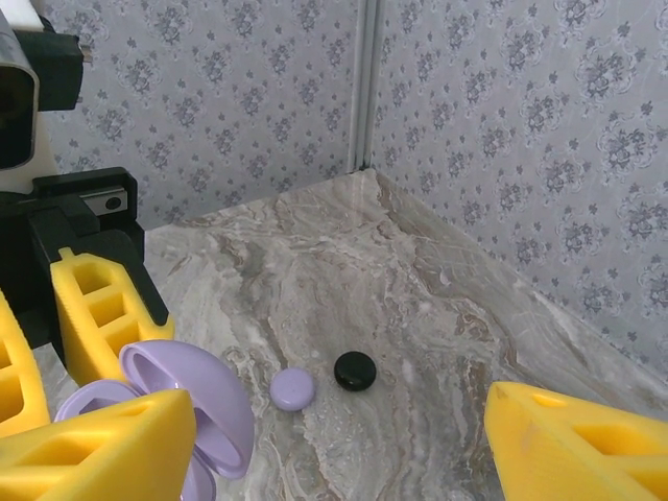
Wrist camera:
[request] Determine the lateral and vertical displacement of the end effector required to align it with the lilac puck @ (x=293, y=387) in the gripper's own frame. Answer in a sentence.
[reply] You'd move 1.8 in left and 10.1 in down.
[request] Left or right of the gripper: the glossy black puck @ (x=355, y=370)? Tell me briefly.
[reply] Right, as far as I can tell.
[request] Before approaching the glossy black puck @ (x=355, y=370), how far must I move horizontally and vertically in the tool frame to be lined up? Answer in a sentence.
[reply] Move 0.9 in right and 9.9 in down.
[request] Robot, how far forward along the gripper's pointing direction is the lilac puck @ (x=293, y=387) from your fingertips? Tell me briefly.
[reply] Roughly 10.7 in ahead of the tips.
